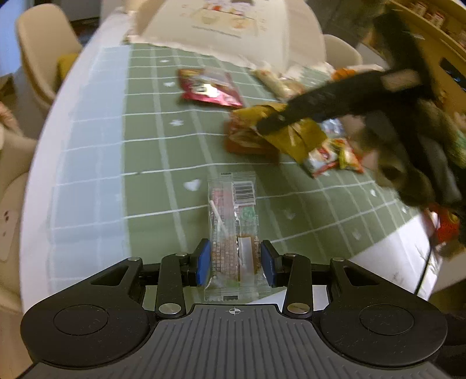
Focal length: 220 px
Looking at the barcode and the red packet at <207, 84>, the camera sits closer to the barcode.
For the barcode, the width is 0.017m.
